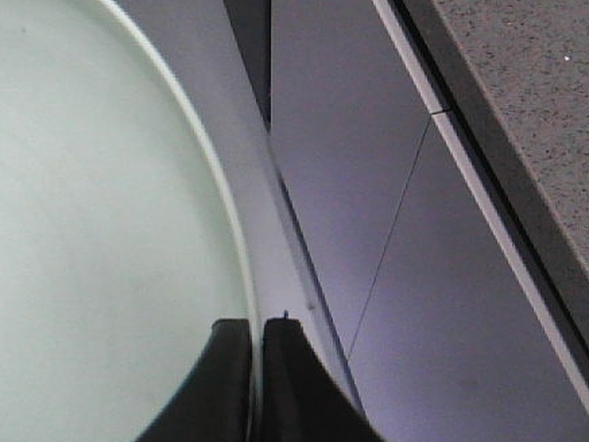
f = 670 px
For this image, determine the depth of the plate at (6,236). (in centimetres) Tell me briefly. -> Maybe 15.0 cm.
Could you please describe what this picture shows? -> A large, pale, round-edged object fills the left side near dark gripper fingers, with greyish-purple panels and a speckled stone-like surface beyond it.
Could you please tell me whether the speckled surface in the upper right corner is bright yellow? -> It isn't yellow; the speckled surface in the upper right is a greyish brown.
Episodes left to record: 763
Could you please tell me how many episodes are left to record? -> 763 episodes
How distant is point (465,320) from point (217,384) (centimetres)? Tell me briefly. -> Somewhere around 49.6 cm.
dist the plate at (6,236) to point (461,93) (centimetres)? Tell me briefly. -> Straight line: 39.2 cm.
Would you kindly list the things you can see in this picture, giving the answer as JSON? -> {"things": ["large pale round object with a smooth rim", "dark gripper fingers", "greyish-purple flat panels", "speckled stone-like surface"]}
